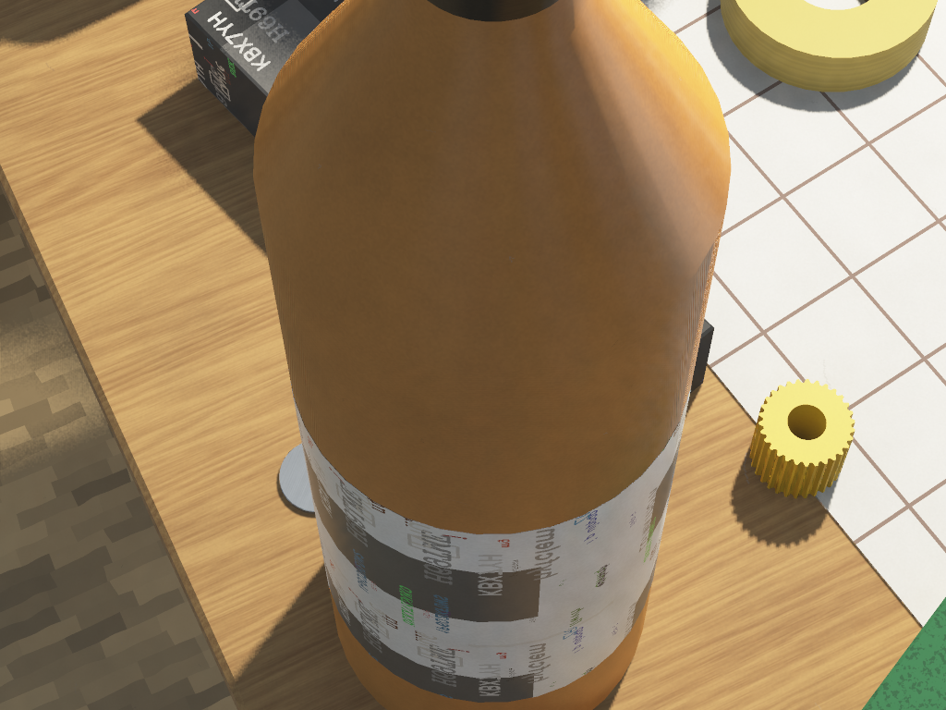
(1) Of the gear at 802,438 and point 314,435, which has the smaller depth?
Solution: point 314,435
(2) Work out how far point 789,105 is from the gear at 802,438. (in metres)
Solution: 0.115 metres
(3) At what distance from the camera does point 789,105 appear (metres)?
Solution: 0.672 metres
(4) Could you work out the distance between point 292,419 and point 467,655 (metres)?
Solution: 0.134 metres
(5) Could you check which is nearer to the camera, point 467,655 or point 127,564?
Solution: point 467,655
